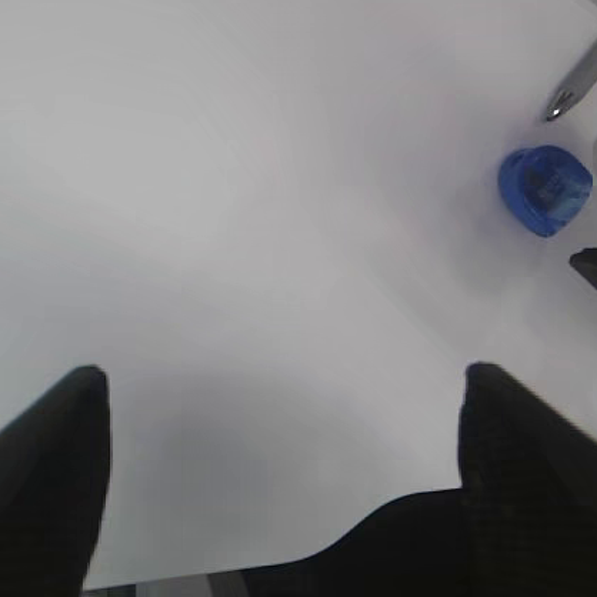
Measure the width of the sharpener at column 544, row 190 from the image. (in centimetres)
4.0
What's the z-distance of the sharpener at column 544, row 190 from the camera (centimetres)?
32.0
